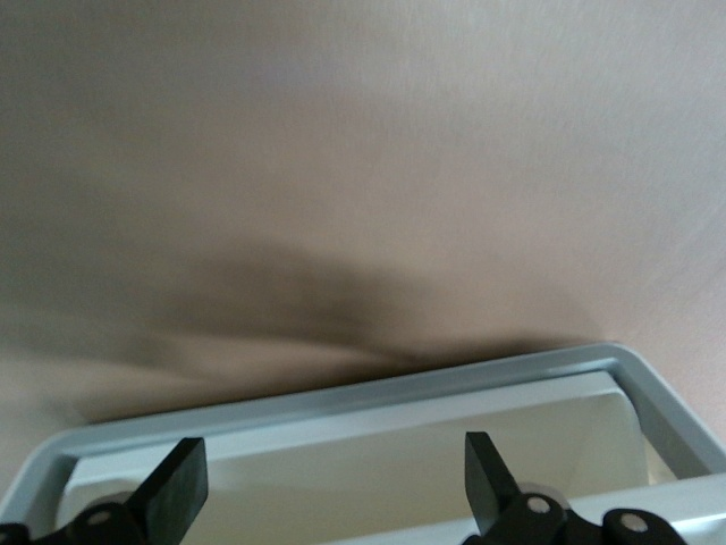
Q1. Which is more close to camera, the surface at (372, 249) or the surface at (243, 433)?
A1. surface at (372, 249)

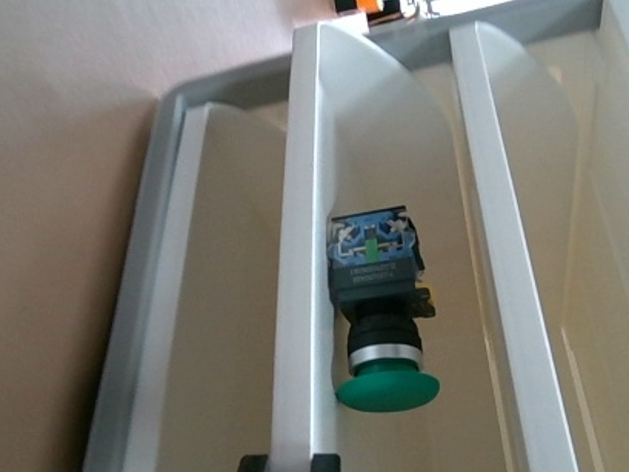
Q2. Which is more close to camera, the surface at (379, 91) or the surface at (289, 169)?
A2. surface at (289, 169)

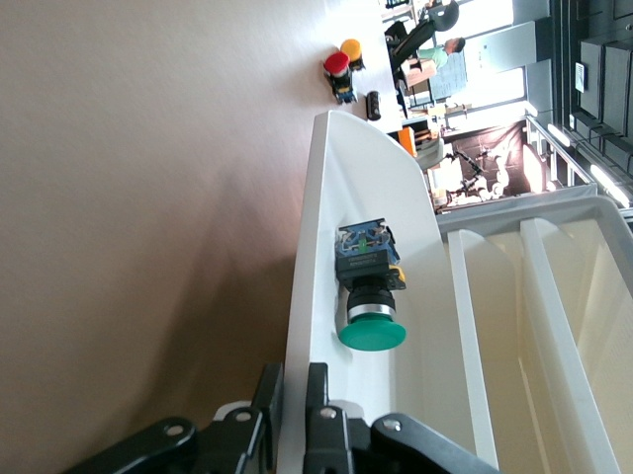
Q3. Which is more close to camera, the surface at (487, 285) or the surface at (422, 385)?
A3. surface at (422, 385)

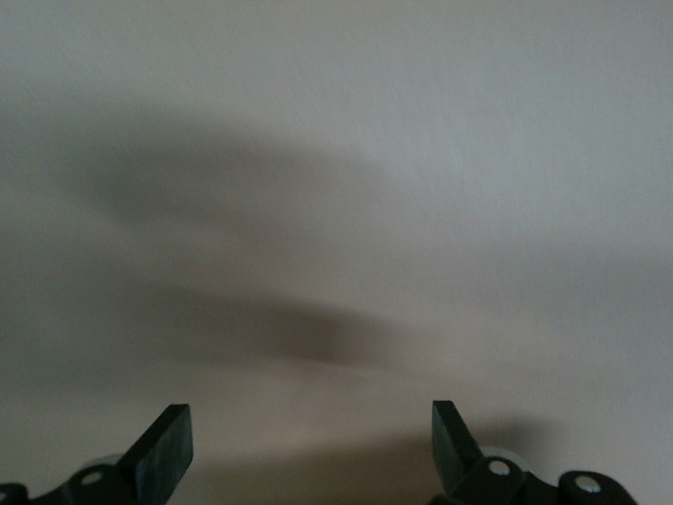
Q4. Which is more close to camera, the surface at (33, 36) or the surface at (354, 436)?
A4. surface at (33, 36)

